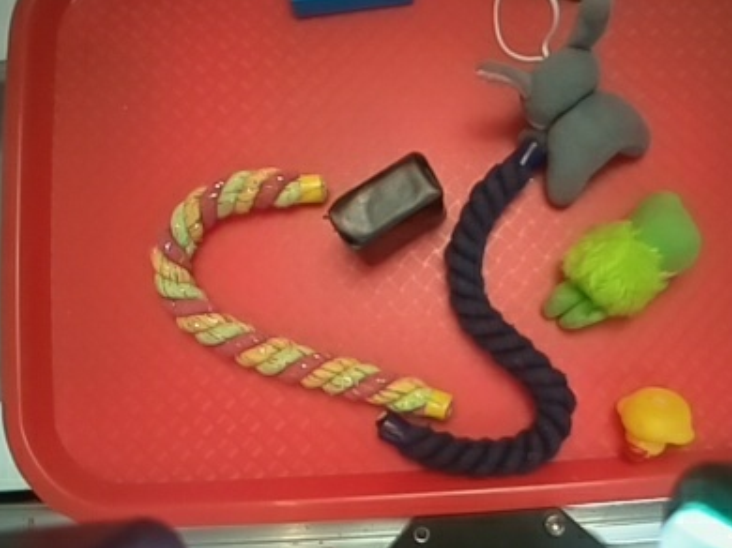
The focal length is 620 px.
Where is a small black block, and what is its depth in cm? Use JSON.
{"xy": [385, 203], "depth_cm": 24.7}
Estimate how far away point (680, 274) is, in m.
0.286
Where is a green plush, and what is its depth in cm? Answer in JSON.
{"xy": [625, 263], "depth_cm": 26.3}
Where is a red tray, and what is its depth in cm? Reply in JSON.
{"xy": [44, 104], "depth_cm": 28.5}
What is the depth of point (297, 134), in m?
0.289
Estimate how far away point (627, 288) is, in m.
0.264
